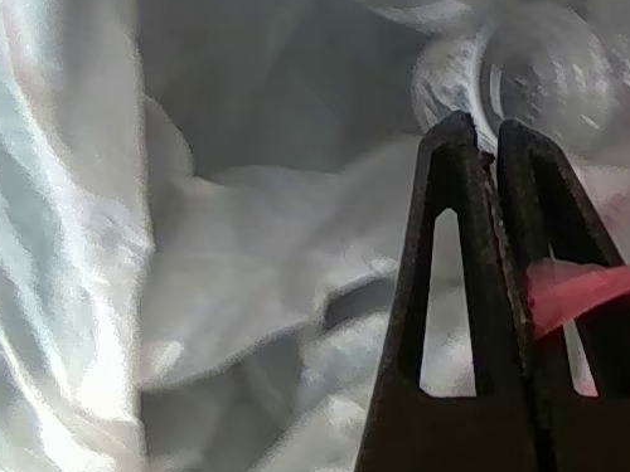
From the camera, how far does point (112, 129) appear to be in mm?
174

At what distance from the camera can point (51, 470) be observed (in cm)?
19.5

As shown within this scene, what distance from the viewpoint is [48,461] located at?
0.194m

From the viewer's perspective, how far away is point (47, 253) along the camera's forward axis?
0.593 ft

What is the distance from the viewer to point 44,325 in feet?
0.611

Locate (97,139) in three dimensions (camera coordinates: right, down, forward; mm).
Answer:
(-44, -20, 173)

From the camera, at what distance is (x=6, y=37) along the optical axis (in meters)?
0.164

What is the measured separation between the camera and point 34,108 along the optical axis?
166mm

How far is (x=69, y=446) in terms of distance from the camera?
0.192m

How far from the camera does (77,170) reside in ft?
0.562
